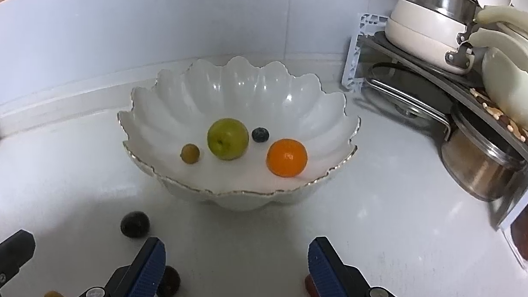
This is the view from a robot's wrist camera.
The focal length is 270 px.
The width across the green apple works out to 5 centimeters.
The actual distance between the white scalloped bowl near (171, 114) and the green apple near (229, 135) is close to 12 centimeters.
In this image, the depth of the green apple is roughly 29 centimeters.
